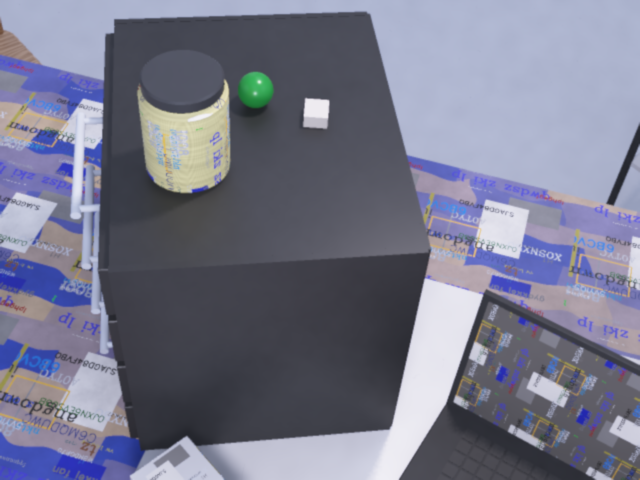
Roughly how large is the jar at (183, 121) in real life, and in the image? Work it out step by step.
True span: about 14.3 cm
Endpoints: (181, 50), (185, 192)
Span in the image = sqrt((185 - 181)^2 + (192 - 50)^2) = 142 px
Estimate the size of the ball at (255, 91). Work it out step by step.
True span: about 3.8 cm
Endpoints: (255, 72), (255, 107)
Span in the image = 107 - 72 = 35 px
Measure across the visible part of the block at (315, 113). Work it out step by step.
True span: about 3.2 cm
Endpoints: (315, 127), (317, 100)
Span in the image = sqrt((317 - 315)^2 + (127 - 100)^2) = 27 px
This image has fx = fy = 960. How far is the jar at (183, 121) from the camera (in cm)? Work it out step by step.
Depth = focal length * true span / span in the image = 960 * 14.3 / 142 = 96.7 cm
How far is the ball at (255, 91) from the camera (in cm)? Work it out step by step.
Depth = focal length * true span / span in the image = 960 * 3.8 / 35 = 104.2 cm
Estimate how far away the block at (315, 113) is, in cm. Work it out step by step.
Depth = focal length * true span / span in the image = 960 * 3.2 / 27 = 113.8 cm
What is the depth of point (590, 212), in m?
1.495
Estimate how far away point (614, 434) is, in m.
1.114
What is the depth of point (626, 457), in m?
1.124
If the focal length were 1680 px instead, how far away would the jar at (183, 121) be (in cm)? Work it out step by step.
Depth = focal length * true span / span in the image = 1680 * 14.3 / 142 = 169.2 cm
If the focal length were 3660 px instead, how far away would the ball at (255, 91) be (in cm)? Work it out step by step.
Depth = focal length * true span / span in the image = 3660 * 3.8 / 35 = 397.4 cm
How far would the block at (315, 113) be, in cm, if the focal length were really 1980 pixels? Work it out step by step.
Depth = focal length * true span / span in the image = 1980 * 3.2 / 27 = 234.7 cm
